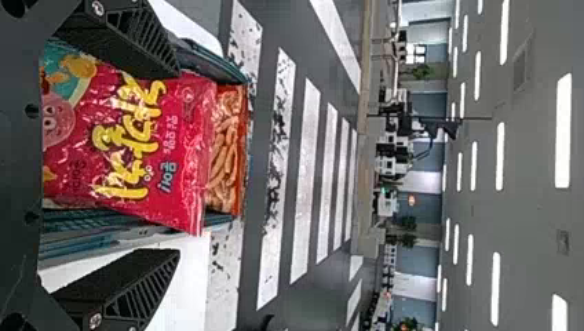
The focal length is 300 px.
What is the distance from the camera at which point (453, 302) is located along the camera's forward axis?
29.768 ft

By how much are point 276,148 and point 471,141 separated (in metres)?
7.453

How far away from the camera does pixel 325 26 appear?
391.3 centimetres

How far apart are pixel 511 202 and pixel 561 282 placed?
1875 mm

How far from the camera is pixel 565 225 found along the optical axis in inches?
124.46

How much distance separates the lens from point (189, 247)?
559mm

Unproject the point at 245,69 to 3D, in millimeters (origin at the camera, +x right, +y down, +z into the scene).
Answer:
(-329, -672, 2123)

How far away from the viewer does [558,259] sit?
3.243m

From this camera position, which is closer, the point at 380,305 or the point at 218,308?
the point at 218,308

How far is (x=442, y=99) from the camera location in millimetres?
13975

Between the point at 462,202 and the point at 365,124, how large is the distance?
4.855 m

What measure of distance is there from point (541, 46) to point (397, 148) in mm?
5460

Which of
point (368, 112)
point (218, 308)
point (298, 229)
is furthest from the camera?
point (368, 112)

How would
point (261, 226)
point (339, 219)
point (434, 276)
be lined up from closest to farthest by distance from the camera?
point (261, 226), point (339, 219), point (434, 276)

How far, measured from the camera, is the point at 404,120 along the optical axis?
373.11 inches

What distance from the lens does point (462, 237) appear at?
8.649 meters

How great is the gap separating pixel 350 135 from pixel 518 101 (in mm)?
2755

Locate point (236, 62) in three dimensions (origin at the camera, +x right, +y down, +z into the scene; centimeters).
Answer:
(-37.6, -68.2, 200.8)

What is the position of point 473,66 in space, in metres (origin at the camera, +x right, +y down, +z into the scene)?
(5.176, -2.781, 8.475)

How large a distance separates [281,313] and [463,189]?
26.005 feet

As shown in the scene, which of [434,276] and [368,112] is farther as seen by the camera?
[434,276]

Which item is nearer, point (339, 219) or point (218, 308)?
point (218, 308)

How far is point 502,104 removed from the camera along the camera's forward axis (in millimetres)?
5621
